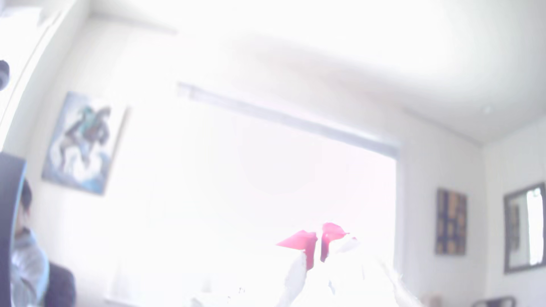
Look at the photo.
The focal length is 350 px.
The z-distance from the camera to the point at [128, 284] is 1.4m.
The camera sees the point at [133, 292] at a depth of 1.4m.
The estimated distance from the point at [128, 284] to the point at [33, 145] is 0.9m.
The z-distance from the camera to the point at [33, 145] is 1.4m.
